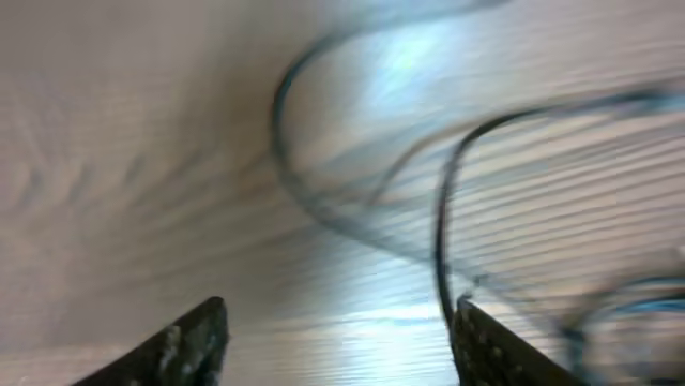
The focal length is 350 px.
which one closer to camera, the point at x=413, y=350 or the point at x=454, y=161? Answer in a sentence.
Checking the point at x=413, y=350 against the point at x=454, y=161, the one with less depth is the point at x=454, y=161.
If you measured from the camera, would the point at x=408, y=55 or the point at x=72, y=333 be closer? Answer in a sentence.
From the camera's viewpoint, the closer of the point at x=408, y=55 and the point at x=72, y=333 is the point at x=408, y=55.
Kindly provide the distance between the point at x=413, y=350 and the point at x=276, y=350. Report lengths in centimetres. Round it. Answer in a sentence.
From the point at x=413, y=350 to the point at x=276, y=350 it is 10 centimetres.
